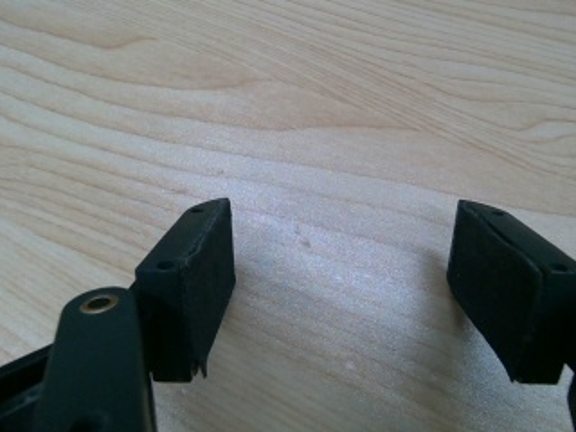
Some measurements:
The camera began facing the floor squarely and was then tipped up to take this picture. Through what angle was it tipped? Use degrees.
29 deg
